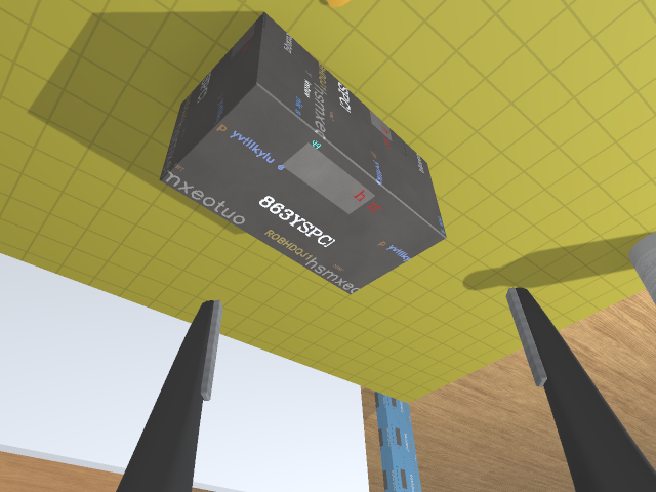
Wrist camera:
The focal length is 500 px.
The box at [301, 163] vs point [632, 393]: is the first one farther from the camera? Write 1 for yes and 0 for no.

0

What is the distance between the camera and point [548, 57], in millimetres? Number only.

358

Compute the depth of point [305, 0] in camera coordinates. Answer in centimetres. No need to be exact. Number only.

32

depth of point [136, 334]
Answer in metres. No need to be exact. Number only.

0.67

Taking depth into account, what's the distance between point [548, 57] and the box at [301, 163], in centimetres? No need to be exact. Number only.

20

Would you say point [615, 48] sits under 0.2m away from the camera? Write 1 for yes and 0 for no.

0

